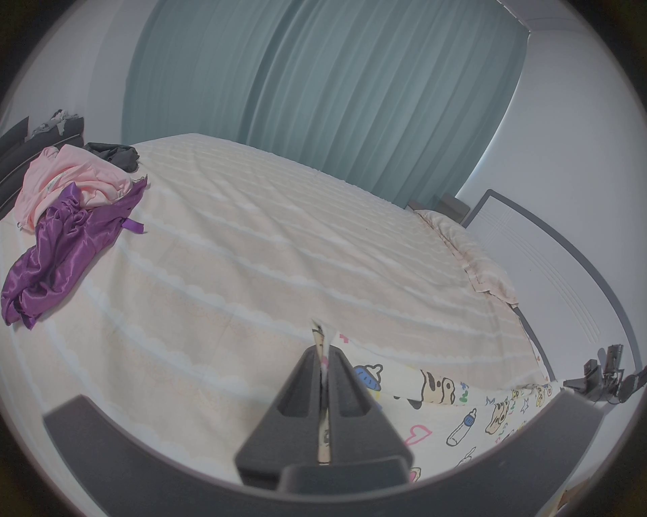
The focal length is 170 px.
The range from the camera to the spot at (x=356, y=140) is one hundred seven centimetres.
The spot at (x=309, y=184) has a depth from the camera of sixty-four centimetres.
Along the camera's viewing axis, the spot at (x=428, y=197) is one hundred thirty-four centimetres out.
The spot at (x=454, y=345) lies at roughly twenty-six centimetres from the camera.
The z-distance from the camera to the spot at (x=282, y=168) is seventy centimetres.
